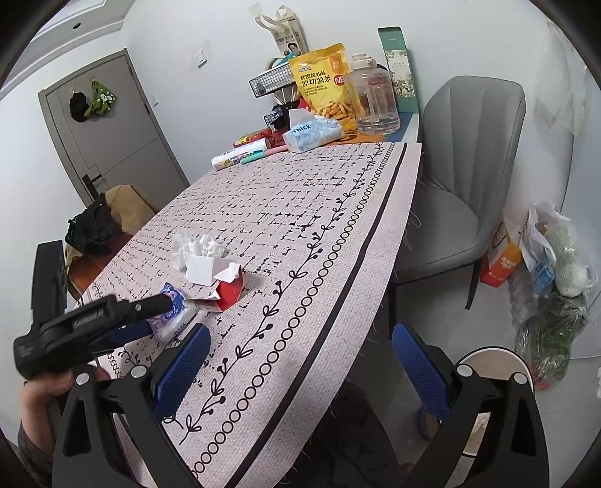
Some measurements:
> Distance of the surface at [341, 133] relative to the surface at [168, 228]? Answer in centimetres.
About 49.6 cm.
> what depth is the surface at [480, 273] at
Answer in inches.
About 34.3 in.
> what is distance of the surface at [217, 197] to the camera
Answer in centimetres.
About 49.6 cm.
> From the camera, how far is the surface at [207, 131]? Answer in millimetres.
About 1313 mm.
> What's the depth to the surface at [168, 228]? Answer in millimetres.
About 472 mm.
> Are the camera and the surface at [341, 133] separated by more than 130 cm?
No.
